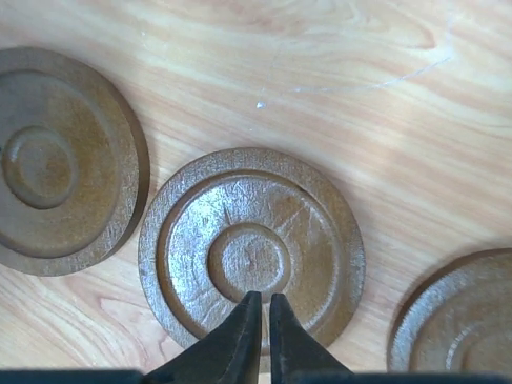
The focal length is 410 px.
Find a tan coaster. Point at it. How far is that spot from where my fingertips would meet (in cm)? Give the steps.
Where the fingertips would meet: pixel (265, 303), depth ~ 14.9 cm
Tan coaster: pixel (50, 205), depth ~ 20.4 cm
Ahead = object depth - fingertip depth = 20.4 - 14.9 = 5.5 cm
Right of the fingertips ~ -11.0 cm
Down from the fingertips ~ -4.2 cm
Straight-line distance = sqrt(ahead**2 + right**2 + down**2) = sqrt(5.5**2 + (-11.0)**2 + (-4.2)**2) = 13.0 cm
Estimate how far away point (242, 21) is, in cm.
18.5
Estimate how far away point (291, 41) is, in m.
0.184
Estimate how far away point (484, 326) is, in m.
0.189
